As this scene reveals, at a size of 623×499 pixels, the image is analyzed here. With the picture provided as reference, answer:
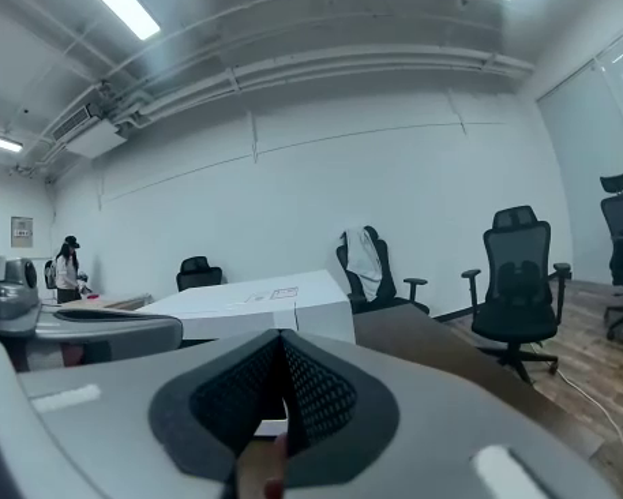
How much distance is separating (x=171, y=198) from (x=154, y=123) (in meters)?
1.22

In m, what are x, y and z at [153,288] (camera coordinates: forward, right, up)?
(2.061, -1.887, -0.507)

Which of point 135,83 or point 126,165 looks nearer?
point 135,83

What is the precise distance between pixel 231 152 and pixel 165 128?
44.37 inches

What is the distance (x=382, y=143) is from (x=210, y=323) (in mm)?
2223

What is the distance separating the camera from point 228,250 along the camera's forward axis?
2015 millimetres

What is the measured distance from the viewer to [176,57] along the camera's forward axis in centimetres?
136.4

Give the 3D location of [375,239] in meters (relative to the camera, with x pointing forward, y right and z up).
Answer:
(1.890, 0.593, 0.090)

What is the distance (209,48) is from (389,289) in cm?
292.4

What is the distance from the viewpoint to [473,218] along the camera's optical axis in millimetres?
1910

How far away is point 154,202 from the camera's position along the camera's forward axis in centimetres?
204.5

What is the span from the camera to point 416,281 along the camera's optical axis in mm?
1578

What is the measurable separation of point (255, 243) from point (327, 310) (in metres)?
1.81

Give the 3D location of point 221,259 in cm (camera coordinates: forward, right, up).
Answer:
(202.1, -93.1, -11.6)

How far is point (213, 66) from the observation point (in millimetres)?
1711

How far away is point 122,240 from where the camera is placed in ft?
6.82

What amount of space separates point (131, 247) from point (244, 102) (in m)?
2.31

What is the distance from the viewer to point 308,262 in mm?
1981

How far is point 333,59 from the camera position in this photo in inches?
57.85
